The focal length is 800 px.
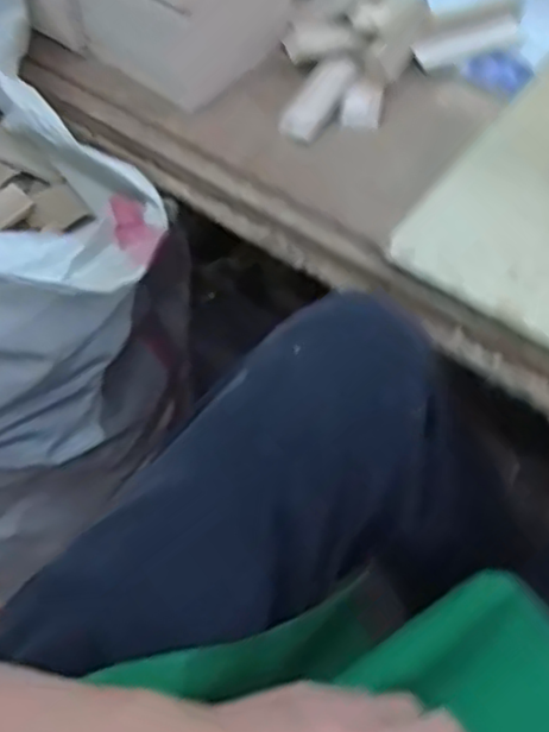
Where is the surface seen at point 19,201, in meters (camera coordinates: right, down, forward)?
(-0.226, -0.149, 0.731)

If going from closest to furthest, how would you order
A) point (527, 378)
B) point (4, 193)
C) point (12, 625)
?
point (12, 625), point (527, 378), point (4, 193)

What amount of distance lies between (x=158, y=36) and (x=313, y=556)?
409 mm

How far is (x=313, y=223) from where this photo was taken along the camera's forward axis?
576 millimetres

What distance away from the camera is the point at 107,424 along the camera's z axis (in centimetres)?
76.1

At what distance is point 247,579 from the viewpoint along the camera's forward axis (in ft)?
1.319

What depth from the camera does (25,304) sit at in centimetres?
56.9

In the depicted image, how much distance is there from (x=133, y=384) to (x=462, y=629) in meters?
0.415

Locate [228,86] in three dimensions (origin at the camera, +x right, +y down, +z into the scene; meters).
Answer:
(-0.038, -0.231, 0.646)

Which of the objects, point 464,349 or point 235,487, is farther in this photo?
point 464,349

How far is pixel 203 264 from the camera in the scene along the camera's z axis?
1.160 metres

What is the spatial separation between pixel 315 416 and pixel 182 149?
319mm

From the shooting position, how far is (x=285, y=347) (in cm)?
43.1

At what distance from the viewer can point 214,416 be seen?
440mm

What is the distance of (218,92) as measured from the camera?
25.43 inches

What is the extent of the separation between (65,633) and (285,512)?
11.6cm

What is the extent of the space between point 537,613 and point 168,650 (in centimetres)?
22.6

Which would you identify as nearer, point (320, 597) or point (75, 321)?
point (320, 597)

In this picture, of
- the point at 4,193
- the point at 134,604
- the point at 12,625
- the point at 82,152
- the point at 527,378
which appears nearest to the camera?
the point at 134,604

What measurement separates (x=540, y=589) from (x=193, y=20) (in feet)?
1.560

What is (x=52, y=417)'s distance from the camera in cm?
69.9

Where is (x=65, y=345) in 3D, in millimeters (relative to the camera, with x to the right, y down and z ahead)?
(-151, -18, 610)
